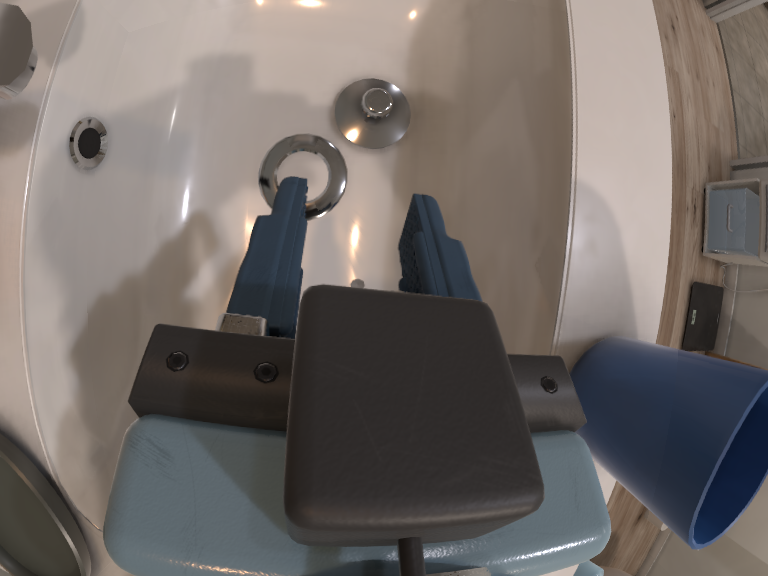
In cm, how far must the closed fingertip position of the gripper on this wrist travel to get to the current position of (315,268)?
9.9

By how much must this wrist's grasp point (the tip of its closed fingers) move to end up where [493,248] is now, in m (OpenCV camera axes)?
(0.073, 0.009, 0.050)

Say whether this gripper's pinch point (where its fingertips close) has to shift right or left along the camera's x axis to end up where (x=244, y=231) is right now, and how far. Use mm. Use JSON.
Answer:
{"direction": "left", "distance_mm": 80}

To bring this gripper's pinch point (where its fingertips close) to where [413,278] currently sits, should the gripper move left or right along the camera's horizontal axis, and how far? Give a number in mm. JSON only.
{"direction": "right", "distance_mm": 22}

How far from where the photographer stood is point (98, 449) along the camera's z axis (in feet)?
0.534

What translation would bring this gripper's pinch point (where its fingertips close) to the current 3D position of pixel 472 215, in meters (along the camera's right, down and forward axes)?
(0.065, -0.012, 0.064)

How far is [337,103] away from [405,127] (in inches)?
1.92

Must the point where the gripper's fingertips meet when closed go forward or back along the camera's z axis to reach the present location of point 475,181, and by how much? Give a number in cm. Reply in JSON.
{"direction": "forward", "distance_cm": 6.2}

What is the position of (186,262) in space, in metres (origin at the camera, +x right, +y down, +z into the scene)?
(-0.130, -0.017, 0.226)

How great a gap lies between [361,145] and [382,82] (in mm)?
49

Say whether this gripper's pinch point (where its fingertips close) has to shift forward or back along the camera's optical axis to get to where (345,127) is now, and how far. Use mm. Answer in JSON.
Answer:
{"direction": "forward", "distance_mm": 79}

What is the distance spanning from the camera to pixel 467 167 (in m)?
0.223

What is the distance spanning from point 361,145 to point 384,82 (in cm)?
5.0

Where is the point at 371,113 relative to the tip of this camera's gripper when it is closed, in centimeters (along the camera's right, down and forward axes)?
(0.4, -7.7, 6.1)

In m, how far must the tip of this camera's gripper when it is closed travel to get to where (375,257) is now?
0.095

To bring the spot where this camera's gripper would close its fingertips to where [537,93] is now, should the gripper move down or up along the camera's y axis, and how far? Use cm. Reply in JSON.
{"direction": "up", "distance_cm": 7.4}

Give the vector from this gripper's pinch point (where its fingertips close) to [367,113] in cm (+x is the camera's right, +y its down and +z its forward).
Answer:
(0.2, -7.7, 6.3)

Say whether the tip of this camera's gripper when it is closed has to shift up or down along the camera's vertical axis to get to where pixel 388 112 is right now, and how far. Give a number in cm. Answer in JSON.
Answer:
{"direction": "up", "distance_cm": 7.8}

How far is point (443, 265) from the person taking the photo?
117mm

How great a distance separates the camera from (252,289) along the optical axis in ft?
0.306
